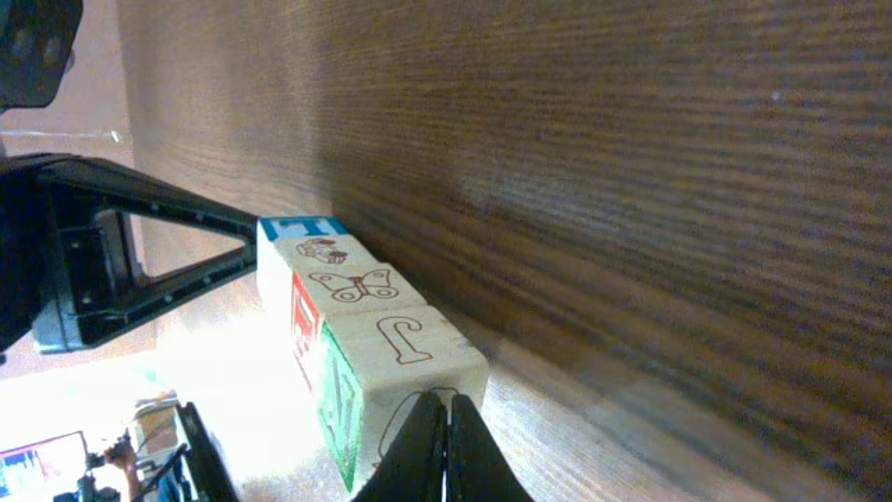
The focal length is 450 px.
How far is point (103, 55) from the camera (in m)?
0.732
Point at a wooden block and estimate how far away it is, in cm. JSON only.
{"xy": [397, 353], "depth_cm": 10.2}
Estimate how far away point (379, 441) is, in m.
0.094
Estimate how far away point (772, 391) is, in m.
0.075
